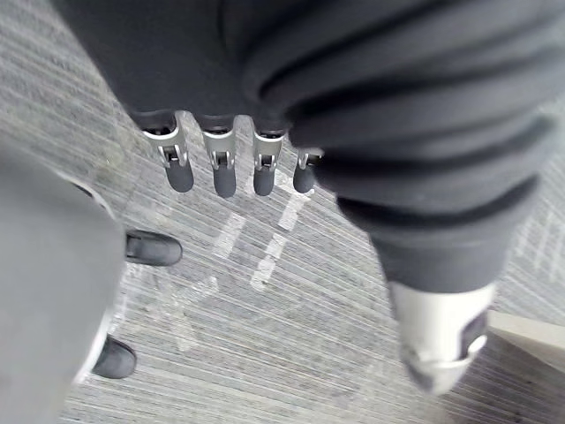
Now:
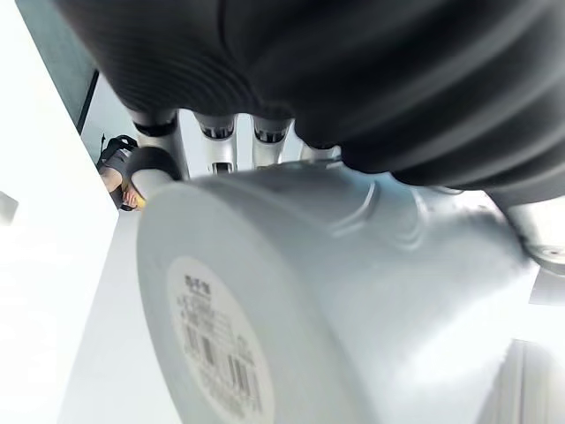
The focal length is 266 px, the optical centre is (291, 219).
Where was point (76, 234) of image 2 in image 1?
out of view
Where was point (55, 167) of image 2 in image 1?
out of view
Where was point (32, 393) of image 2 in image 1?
out of view
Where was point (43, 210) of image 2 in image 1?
out of view
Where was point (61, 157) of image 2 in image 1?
out of view
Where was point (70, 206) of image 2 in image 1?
out of view
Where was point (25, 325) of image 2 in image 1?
out of view
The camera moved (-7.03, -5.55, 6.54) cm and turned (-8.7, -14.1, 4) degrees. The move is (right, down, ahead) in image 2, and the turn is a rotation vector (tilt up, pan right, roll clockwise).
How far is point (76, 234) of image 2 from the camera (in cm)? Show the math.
Same point in image 1: out of view, so can't triangulate
Depth ≈ 62.8 cm
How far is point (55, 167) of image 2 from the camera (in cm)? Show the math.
Same point in image 1: out of view, so can't triangulate
Depth ≈ 45.1 cm
